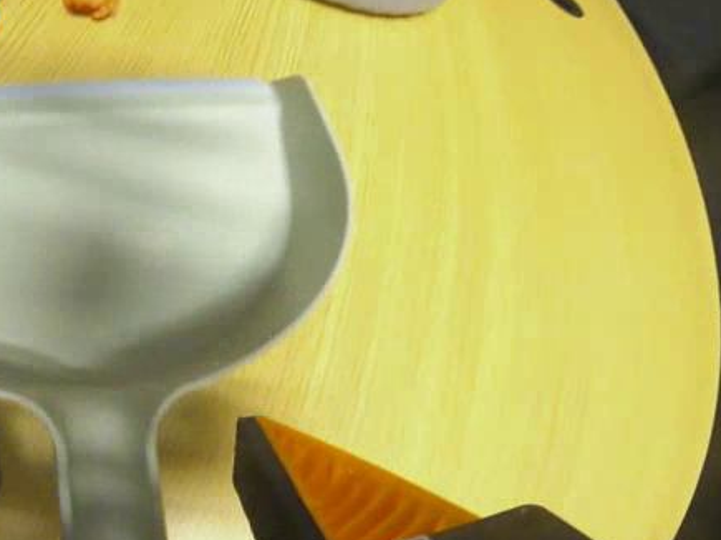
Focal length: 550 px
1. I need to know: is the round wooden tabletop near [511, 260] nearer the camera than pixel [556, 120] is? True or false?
true
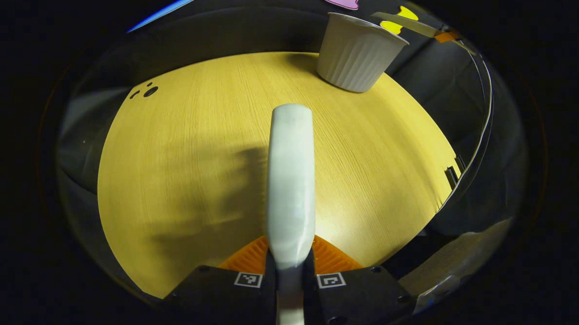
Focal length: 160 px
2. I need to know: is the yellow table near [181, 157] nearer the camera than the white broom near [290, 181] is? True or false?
false
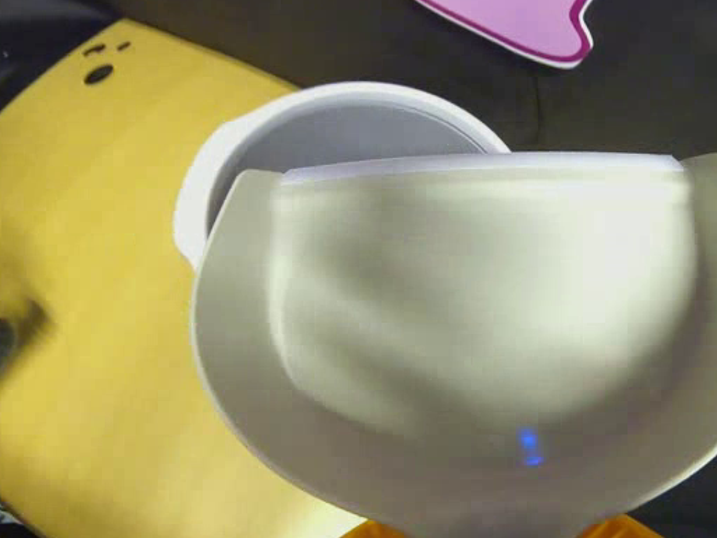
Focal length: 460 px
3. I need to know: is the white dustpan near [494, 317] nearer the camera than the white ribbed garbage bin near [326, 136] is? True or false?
true
